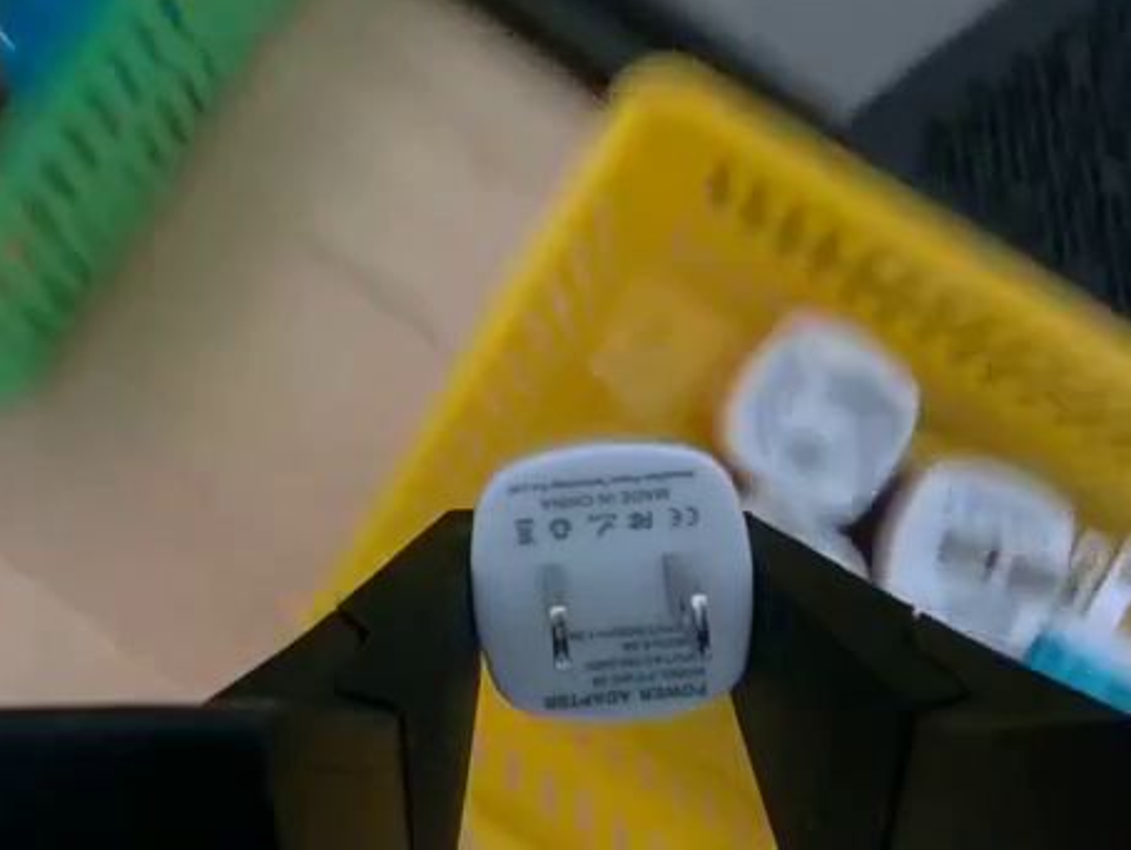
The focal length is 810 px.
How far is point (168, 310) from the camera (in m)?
0.179
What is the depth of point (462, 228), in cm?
17.8
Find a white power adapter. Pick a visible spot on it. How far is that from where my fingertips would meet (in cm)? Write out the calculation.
Where the fingertips would meet: at (596, 543), depth ~ 10.9 cm
White power adapter: at (609, 552), depth ~ 8.2 cm
Ahead = object depth - fingertip depth = 8.2 - 10.9 = -2.7 cm
Right of the fingertips ~ -0.1 cm
Down from the fingertips ~ -0.4 cm
Straight-line distance = sqrt(ahead**2 + right**2 + down**2) = sqrt((-2.7)**2 + (-0.1)**2 + (-0.4)**2) = 2.7 cm
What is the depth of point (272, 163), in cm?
18.1
